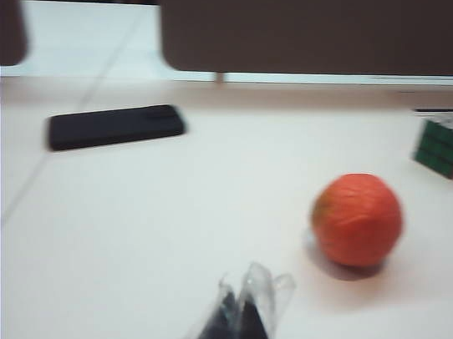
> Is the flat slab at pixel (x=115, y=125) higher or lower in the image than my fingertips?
The flat slab at pixel (x=115, y=125) is higher in the image.
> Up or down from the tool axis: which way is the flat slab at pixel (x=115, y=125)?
Move the gripper down.
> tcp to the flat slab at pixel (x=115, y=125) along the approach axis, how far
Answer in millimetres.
The flat slab at pixel (x=115, y=125) is 377mm ahead.
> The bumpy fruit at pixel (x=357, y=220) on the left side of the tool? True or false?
false
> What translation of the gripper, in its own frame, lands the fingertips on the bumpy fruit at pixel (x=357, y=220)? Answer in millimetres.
Move 68mm right, 96mm down and 158mm forward.
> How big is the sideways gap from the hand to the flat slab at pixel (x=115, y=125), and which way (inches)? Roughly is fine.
It's 8in left.
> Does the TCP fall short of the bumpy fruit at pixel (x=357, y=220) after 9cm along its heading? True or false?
true
